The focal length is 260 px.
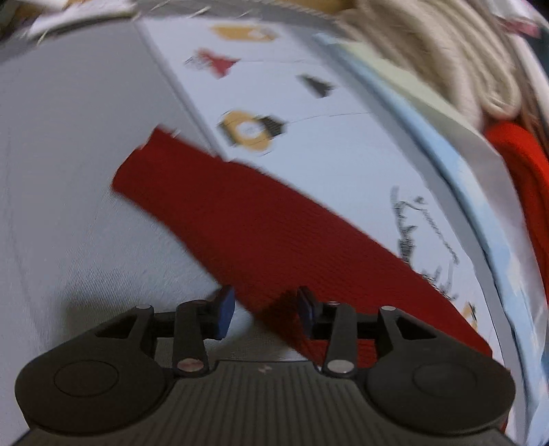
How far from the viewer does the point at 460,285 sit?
298 millimetres

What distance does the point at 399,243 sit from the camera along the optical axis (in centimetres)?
26.5

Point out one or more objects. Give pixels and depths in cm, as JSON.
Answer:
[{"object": "sleeve", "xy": [213, 205], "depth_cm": 18.2}]

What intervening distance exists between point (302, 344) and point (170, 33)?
1.253 feet

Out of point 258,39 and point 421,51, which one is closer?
point 258,39

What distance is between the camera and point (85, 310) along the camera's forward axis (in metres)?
0.130

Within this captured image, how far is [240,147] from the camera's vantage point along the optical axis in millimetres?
223

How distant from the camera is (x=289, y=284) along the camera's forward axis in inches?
6.93

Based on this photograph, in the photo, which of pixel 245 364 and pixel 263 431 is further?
pixel 245 364

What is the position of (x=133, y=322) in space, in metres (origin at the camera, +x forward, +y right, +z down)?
(0.083, -0.051, 0.036)

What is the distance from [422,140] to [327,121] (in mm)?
224

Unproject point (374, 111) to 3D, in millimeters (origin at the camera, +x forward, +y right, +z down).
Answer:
(355, 170, -189)

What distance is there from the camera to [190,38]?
0.256 m

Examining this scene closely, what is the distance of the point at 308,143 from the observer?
26.0cm

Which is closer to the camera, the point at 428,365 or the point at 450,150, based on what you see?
the point at 428,365

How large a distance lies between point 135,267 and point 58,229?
0.222ft

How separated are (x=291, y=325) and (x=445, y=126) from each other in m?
0.540

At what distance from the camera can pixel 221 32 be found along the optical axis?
0.284 metres
